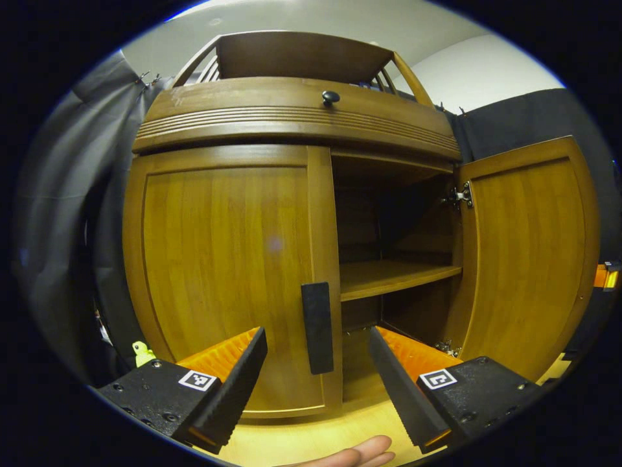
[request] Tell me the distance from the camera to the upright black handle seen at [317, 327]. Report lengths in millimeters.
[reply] roughly 191 mm
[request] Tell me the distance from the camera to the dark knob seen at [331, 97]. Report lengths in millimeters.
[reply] roughly 217 mm
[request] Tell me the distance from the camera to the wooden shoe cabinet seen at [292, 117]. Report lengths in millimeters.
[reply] roughly 221 mm
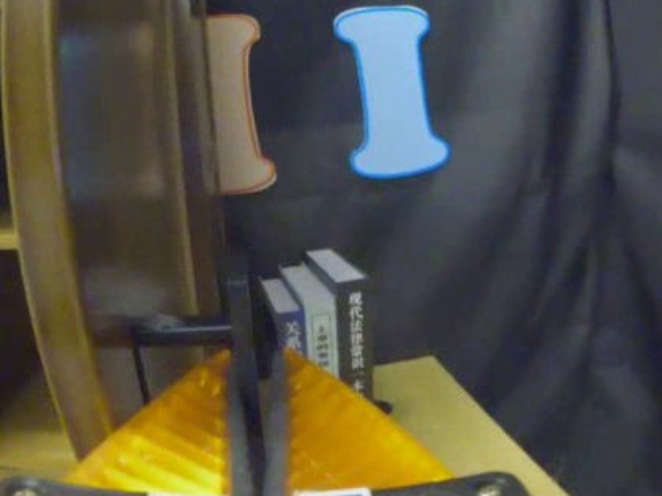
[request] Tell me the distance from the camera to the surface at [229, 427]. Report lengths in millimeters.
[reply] roughly 100 mm
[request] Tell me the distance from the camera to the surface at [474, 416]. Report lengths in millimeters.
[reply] roughly 642 mm
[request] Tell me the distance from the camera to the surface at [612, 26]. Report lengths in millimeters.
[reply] roughly 737 mm
